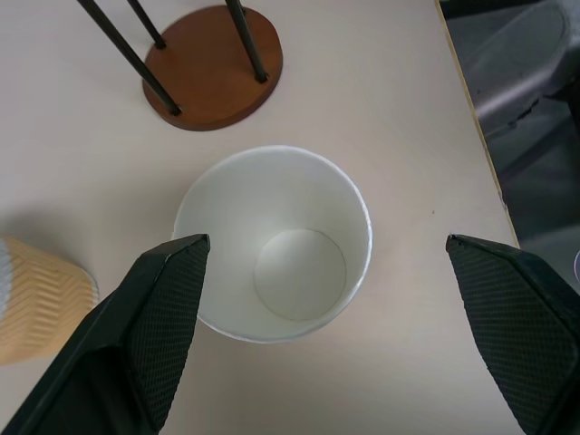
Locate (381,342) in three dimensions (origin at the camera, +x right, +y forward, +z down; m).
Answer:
(0.050, 0.198, 0.069)

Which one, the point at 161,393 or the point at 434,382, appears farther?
the point at 434,382

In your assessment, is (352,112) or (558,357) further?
(352,112)

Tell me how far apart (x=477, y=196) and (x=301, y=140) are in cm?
11.5

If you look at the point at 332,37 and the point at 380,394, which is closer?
the point at 380,394

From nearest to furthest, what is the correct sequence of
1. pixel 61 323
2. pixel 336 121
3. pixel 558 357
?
pixel 558 357
pixel 61 323
pixel 336 121

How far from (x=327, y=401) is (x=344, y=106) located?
183mm

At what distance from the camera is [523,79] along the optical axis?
14.80 inches

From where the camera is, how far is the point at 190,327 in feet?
0.285

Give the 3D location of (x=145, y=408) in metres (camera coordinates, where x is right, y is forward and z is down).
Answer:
(-0.026, 0.064, 0.035)

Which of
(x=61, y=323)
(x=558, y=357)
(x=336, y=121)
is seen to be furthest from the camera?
(x=336, y=121)

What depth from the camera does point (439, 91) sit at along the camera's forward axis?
0.234 metres

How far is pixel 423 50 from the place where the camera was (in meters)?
0.244

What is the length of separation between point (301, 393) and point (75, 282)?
0.141m

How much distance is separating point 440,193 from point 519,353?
157 mm

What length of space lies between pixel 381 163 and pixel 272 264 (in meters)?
0.093

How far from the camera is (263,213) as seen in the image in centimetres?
19.0

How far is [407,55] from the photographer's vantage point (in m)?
0.244

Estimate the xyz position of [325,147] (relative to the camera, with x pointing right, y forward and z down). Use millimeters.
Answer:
(23, 235, -47)

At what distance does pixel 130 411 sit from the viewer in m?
0.063

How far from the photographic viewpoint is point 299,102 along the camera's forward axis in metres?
0.247

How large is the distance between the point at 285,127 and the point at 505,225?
149mm

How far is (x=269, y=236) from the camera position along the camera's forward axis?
0.719ft
